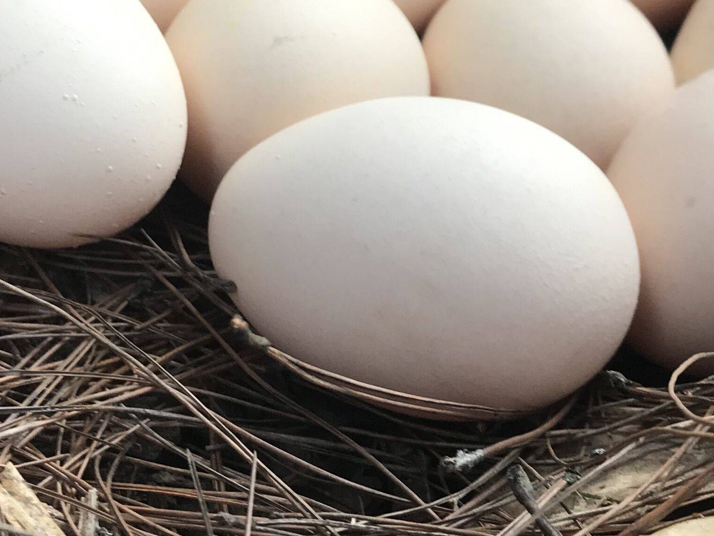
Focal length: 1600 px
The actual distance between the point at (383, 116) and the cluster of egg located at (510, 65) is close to thirty-four millimetres.
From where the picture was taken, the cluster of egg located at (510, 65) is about two hundred forty-two millimetres away.
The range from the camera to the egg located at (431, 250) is two hundred six millimetres.
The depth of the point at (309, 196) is two hundred eleven millimetres.
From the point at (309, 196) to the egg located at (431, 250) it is eighteen millimetres.
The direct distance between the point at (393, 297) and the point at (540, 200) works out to twenty-three millimetres.
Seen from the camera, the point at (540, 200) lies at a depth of two hundred ten millimetres.
